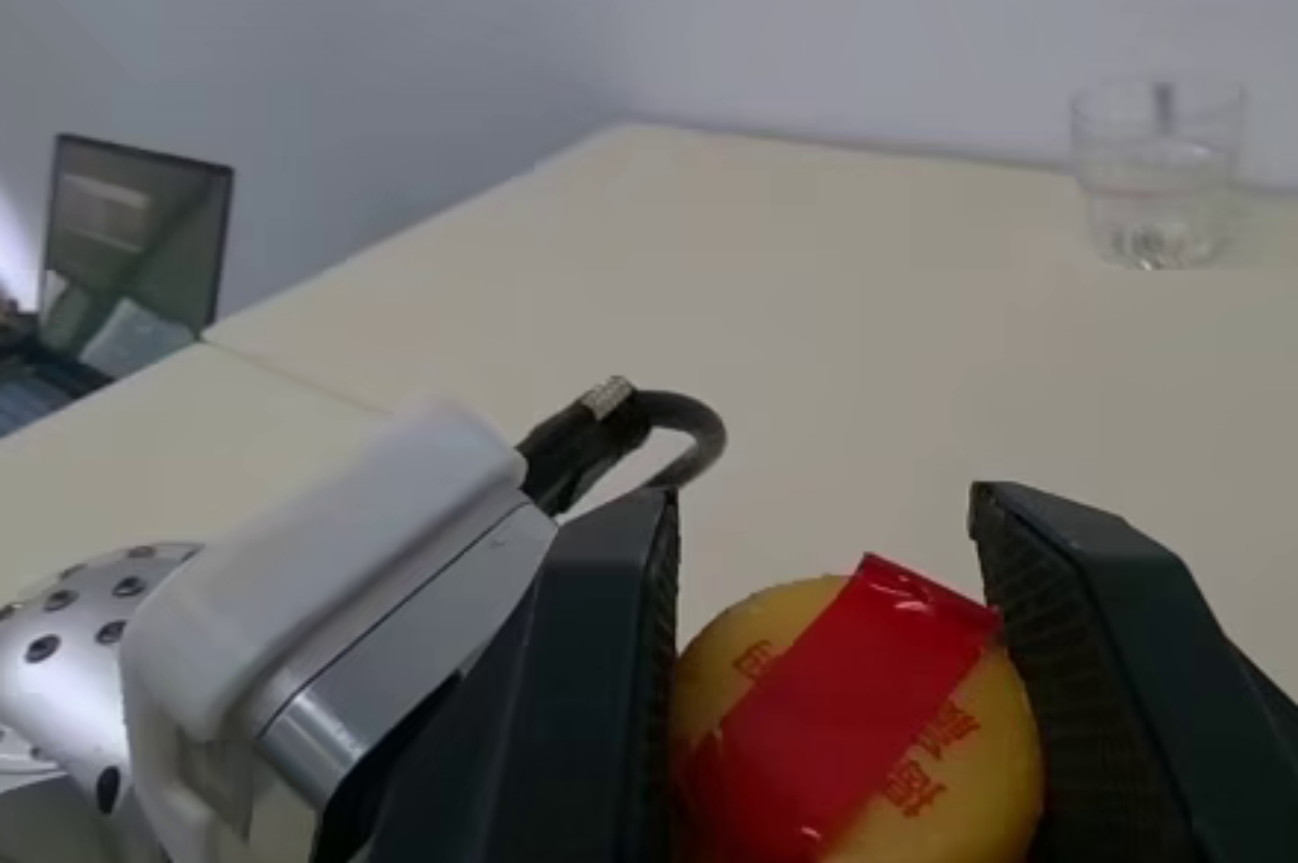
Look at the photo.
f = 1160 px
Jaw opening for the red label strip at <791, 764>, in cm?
1.1 centimeters
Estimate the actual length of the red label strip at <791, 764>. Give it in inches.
Maybe 1.0 inches.
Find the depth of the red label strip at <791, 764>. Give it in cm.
Looks like 7.9 centimeters.
